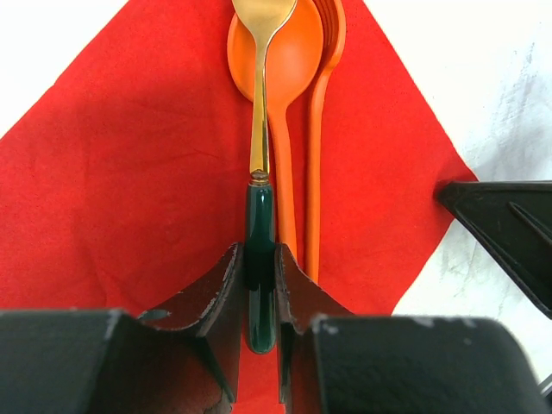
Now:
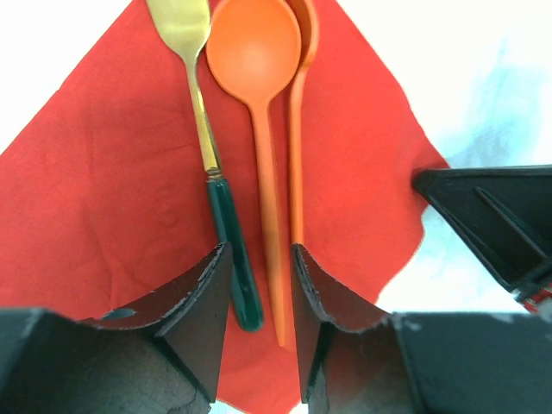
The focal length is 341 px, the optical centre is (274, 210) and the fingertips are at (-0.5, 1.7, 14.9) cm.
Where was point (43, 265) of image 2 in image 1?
[27, 285]
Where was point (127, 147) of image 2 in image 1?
[128, 153]
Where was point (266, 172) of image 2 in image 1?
[282, 184]
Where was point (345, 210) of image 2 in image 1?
[363, 226]
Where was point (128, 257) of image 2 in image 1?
[124, 276]
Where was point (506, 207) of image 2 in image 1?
[544, 224]
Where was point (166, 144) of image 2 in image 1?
[173, 151]
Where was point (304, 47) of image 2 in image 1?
[328, 48]
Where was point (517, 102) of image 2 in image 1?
[543, 110]
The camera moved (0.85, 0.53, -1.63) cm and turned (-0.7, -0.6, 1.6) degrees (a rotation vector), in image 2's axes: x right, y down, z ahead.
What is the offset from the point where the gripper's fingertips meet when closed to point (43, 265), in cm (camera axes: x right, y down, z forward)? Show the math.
Match in image 1: (27, 285)
Lens distortion: small
Corrected for the turn = (27, 285) rotated by (0.7, 0.6, -1.6) degrees = (35, 287)
Shift in y = 287 - 265 = 22 px
Pixels from centre = 287 - 210 = 77 px
Depth = (focal length * move down - pixels from centre * move ahead) / shift = (341 * 0.53 - 77 * (-1.63)) / 22 = (180.73 - (-125.51)) / 22 = 306.24 / 22 = 13.9 cm
Right of the camera = (x - centre x) * depth / focal length = (43 - 274) * 13.9 / 341 = -9.4 cm
Down from the camera = (y - centre y) * depth / focal length = (265 - 210) * 13.9 / 341 = 2.2 cm
From the fingertips = (right, down, depth) - fingertips = (-9.4, 2.2, 13.9) - (-0.5, 1.7, 14.9) = (-8.9, 0.5, -1.0) cm
Between the fingers? no
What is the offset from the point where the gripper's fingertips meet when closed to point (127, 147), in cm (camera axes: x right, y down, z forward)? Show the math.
Match in image 1: (128, 153)
Lens distortion: small
Corrected for the turn = (128, 153) rotated by (0.7, 0.6, -1.6) degrees = (130, 153)
Shift in y = 153 - 147 = 6 px, too small to triangulate
Estimated depth ~ 14.2 cm
Right of the camera = (x - centre x) * depth / focal length = (127 - 274) * 14.2 / 341 = -6.1 cm
Down from the camera = (y - centre y) * depth / focal length = (147 - 210) * 14.2 / 341 = -2.6 cm
From the fingertips = (right, down, depth) - fingertips = (-6.1, -2.6, 14.2) - (-0.5, 1.7, 14.9) = (-5.6, -4.3, -0.7) cm
Between the fingers? no
